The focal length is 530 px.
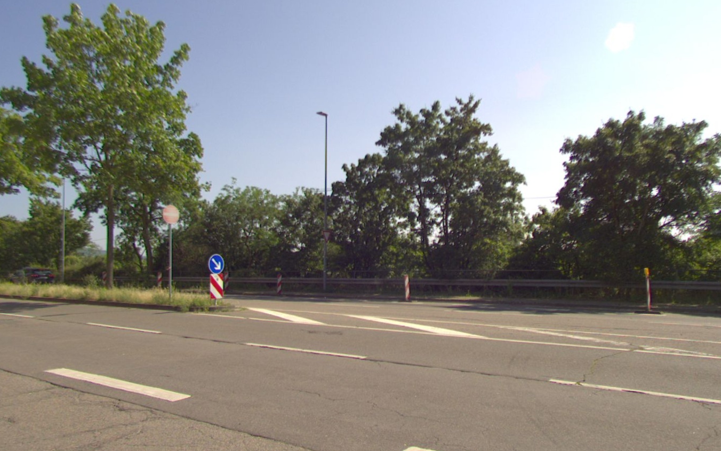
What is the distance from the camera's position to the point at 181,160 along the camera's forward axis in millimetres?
21222

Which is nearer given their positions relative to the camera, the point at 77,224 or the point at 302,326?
the point at 302,326

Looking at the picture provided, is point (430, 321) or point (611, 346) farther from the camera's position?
point (430, 321)

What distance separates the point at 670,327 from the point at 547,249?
50.9 feet

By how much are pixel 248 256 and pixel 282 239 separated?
503 cm

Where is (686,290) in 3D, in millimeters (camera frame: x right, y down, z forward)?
(12895, 2499, 20845)

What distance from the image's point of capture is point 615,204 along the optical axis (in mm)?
22577

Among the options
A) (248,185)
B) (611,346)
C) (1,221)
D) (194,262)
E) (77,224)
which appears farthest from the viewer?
(1,221)

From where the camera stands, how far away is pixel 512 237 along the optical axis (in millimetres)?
27698

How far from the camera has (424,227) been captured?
3096 centimetres

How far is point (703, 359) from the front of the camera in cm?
735

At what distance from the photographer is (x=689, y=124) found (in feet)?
69.9

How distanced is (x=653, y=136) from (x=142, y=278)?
36.4 m

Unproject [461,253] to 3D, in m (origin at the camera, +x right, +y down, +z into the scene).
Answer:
(5.33, 1.42, 28.00)

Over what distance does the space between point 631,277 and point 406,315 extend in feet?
40.6

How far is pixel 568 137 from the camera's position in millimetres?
23684

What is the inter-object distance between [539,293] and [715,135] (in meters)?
9.25

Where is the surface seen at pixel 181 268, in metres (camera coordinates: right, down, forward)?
(-13.53, 3.19, 40.12)

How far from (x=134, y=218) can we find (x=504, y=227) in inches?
1193

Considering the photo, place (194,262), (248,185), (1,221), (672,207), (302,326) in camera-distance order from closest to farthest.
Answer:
(302,326), (672,207), (248,185), (194,262), (1,221)

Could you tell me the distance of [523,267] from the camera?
24949 millimetres

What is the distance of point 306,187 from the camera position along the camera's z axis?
34.1 m

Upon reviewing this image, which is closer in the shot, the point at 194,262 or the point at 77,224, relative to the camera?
the point at 194,262
